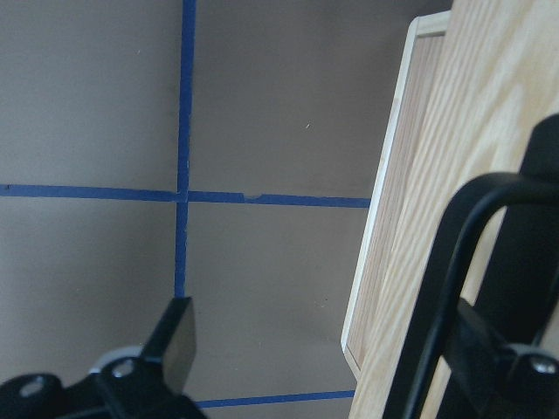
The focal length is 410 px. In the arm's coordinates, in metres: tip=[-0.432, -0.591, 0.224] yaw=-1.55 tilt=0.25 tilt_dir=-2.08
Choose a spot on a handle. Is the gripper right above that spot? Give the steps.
Handle: at (454, 263)
Spot straight below the gripper: (251, 173)
Gap right in the picture: about 0.035 m
Gap up in the picture: about 0.031 m (measured parallel to the ground, though from here the point appears below the landing spot)
Picture right, in the arm's axes = (cos(yaw), sin(yaw)) = (cos(-1.55), sin(-1.55)) = (0.021, -1.000)
Picture up, in the arm's axes = (-sin(yaw), cos(yaw)) = (1.000, 0.021)
Move = gap right * picture right + gap up * picture up = 0.035 * (0.021, -1.000) + 0.031 * (1.000, 0.021) = (0.032, -0.034) m
Target = tip + move = (-0.432, -0.591) + (0.032, -0.034) = (-0.400, -0.625) m
Length of the move = sqrt(0.032^2 + (-0.034)^2) = 0.047 m
Lined up (within 0.02 m)? 0.047 >= 0.02, so no
